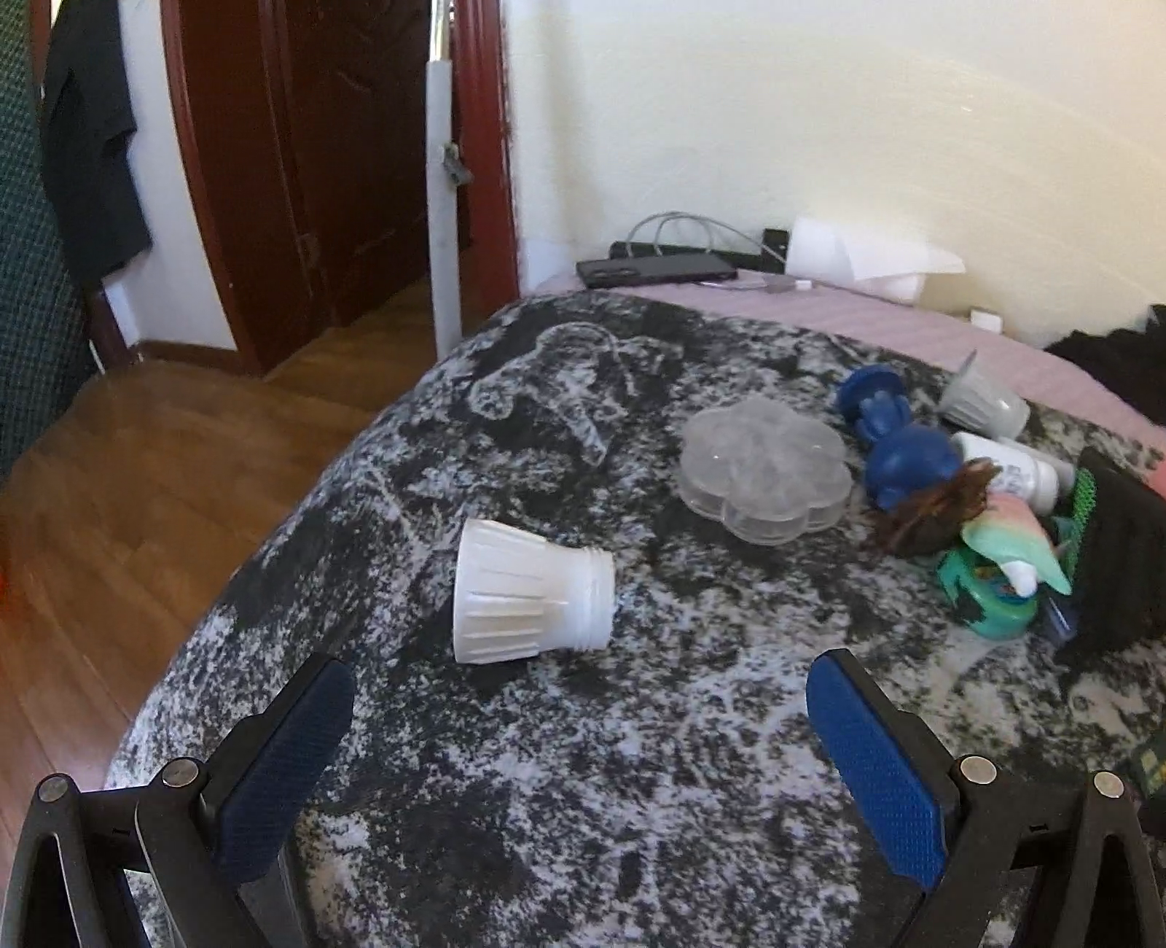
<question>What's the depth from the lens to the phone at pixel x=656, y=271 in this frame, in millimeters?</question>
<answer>The phone at pixel x=656, y=271 lies at roughly 511 millimeters from the camera.</answer>
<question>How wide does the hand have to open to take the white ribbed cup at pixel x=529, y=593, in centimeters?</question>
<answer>From the image, the width of the white ribbed cup at pixel x=529, y=593 is estimated at 6.0 centimeters.</answer>
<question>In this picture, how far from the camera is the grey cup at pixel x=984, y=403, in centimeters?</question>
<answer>Along the camera's viewing axis, the grey cup at pixel x=984, y=403 is 27.7 centimeters out.</answer>
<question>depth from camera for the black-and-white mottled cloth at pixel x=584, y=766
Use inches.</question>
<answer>Along the camera's viewing axis, the black-and-white mottled cloth at pixel x=584, y=766 is 7.0 inches out.</answer>
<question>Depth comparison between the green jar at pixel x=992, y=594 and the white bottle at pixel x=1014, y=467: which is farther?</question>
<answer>Of the pair the green jar at pixel x=992, y=594 and the white bottle at pixel x=1014, y=467, the one farther out is the white bottle.</answer>
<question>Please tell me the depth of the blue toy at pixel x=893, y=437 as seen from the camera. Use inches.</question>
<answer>The distance from the camera to the blue toy at pixel x=893, y=437 is 10.0 inches.</answer>
